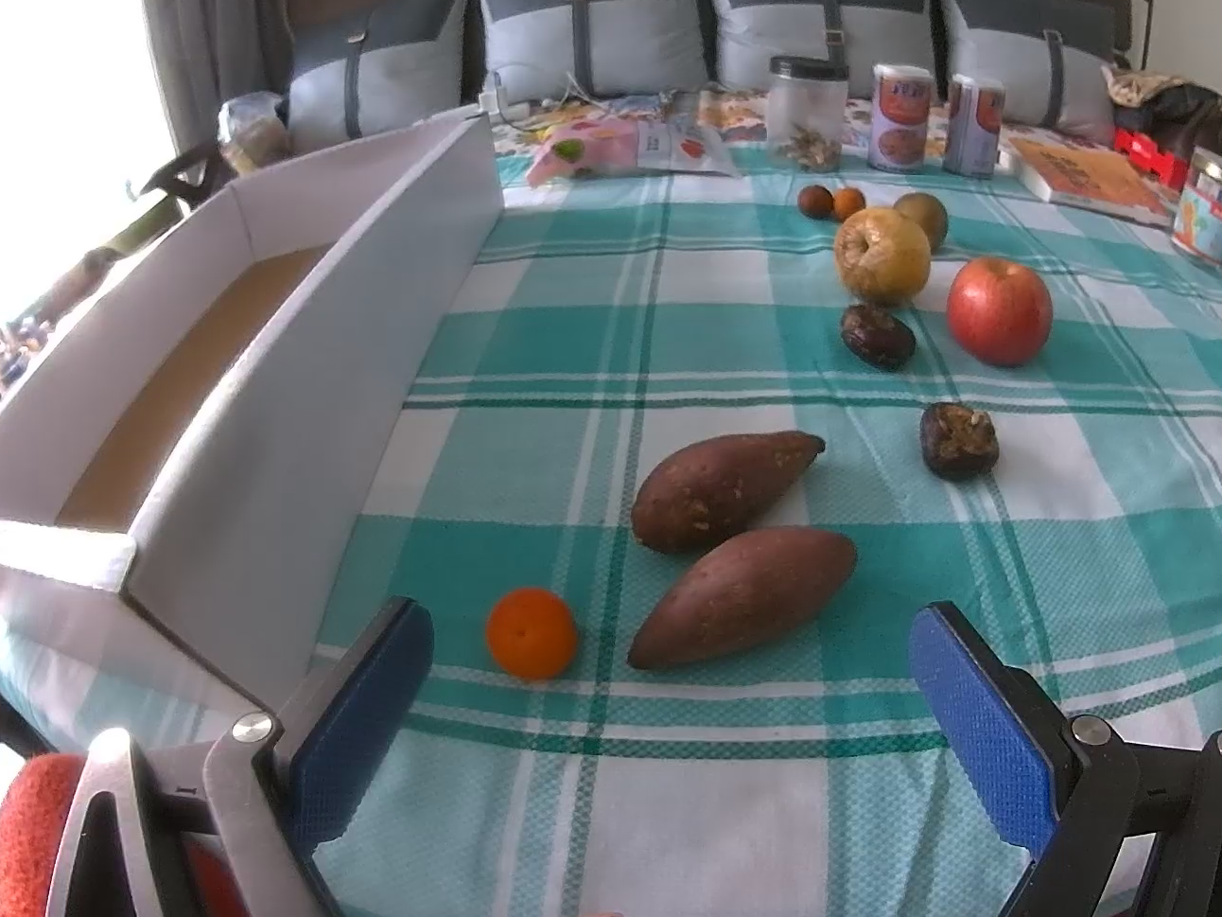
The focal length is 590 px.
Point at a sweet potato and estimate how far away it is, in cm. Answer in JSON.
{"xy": [766, 582], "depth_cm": 18.0}
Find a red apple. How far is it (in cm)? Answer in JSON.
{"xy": [997, 300], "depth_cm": 27.9}
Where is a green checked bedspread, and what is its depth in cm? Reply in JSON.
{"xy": [776, 813], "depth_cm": 15.3}
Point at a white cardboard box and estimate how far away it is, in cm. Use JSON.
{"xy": [219, 565], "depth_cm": 15.0}
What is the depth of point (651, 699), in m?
0.185
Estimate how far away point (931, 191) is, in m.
0.508
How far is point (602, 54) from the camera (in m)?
1.122
